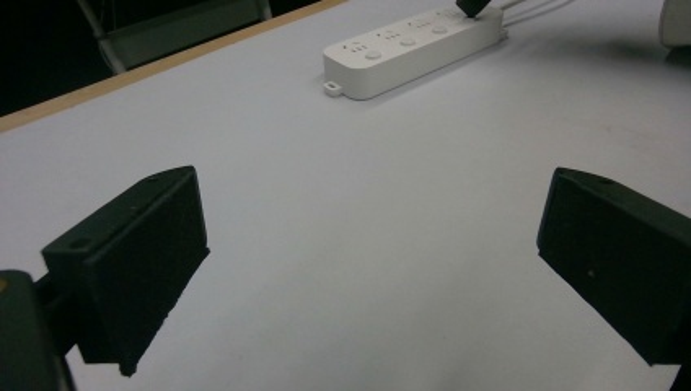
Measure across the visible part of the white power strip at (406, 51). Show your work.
Actual size ≈ 20.3 cm
Opposite edges: (324, 81), (501, 18)
Size in the image = √((501 - 324)² + (81 - 18)²) = 188 px
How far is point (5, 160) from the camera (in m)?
0.321
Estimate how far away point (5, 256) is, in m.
0.235
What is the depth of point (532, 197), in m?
0.226
